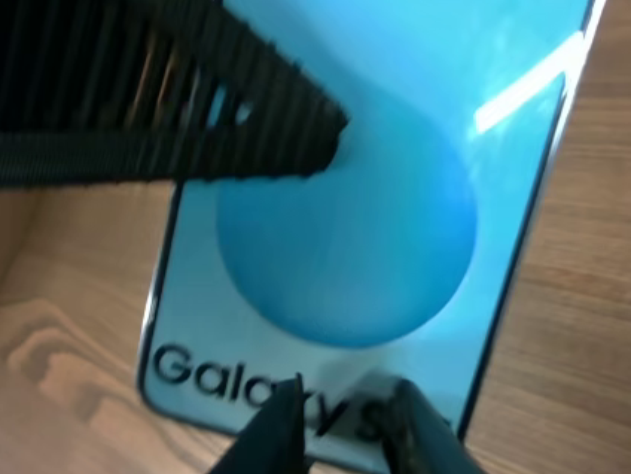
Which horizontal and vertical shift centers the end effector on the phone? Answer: Left: 0.3 centimetres and up: 2.3 centimetres.
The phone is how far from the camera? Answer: 9.5 centimetres.
